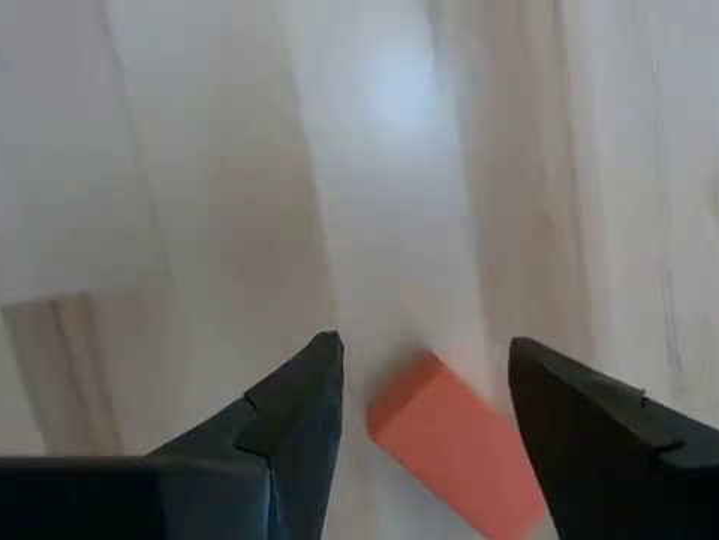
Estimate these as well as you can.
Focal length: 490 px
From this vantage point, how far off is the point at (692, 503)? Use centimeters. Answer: Roughly 5.0 cm.
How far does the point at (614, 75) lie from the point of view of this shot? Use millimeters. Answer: Roughly 143 mm.
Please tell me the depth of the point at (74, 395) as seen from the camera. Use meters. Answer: Roughly 0.137 m.
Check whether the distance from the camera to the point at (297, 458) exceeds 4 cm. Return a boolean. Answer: True
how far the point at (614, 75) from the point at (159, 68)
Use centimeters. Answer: Roughly 12.9 cm.
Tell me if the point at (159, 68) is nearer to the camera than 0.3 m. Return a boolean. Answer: True
